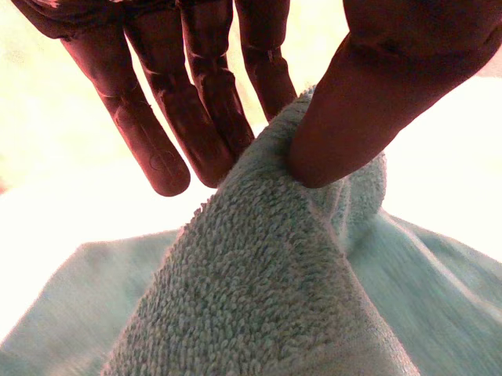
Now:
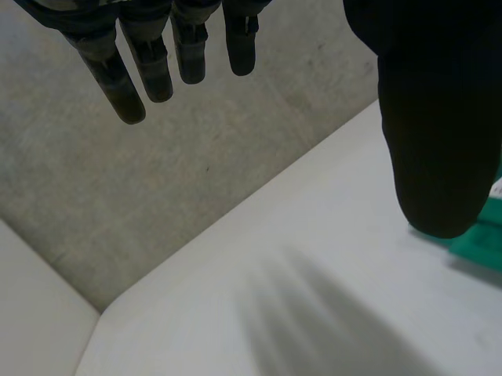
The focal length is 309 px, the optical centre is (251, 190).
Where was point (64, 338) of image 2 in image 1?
out of view
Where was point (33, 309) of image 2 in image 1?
out of view
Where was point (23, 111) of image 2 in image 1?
out of view
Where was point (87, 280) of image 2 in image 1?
out of view
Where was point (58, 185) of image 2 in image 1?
out of view
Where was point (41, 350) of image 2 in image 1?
out of view
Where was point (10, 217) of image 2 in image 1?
out of view
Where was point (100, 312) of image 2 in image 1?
out of view
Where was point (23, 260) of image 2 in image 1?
out of view
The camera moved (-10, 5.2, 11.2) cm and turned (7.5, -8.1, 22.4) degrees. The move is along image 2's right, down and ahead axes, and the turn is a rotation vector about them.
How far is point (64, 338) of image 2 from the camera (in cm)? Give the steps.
Same point in image 1: out of view, so can't triangulate
Depth by eye ≈ 49.2 cm
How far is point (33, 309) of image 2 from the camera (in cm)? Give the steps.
Same point in image 1: out of view, so can't triangulate
Depth by eye ≈ 48.4 cm
